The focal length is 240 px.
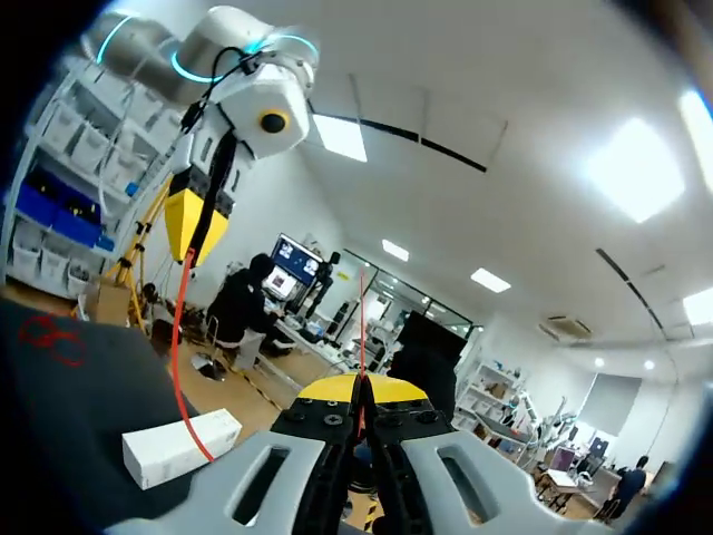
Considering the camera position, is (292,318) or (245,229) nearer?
(292,318)

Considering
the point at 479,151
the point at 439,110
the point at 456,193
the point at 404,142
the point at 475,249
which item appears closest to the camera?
the point at 439,110

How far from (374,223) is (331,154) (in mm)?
1774

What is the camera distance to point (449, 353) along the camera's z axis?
78.49 inches

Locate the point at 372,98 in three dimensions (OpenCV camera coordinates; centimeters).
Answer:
(7.8, -139.9, 151.3)

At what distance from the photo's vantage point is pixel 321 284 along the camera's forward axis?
3.46 meters

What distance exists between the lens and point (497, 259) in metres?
2.73

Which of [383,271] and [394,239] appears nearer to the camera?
[394,239]

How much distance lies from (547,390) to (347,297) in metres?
5.63

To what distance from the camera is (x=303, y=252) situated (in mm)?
2494

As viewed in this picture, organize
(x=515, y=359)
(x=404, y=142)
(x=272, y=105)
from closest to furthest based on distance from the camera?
1. (x=272, y=105)
2. (x=404, y=142)
3. (x=515, y=359)

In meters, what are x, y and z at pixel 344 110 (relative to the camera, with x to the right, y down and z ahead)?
(-0.169, -1.514, 1.822)

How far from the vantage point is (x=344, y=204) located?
4.21 m

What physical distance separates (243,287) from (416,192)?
206.6 cm

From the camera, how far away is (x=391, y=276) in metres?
6.32

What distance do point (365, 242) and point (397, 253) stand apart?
1.06 meters

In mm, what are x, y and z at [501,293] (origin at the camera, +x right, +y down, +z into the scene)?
(2397, 360, 3546)

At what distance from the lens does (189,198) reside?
4.84 inches

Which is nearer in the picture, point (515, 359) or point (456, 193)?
point (456, 193)

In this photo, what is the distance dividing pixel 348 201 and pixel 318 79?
2.53 meters

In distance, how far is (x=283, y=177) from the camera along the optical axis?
3.07m

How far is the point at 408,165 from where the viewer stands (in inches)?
85.46

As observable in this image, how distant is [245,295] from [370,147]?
186.6 cm
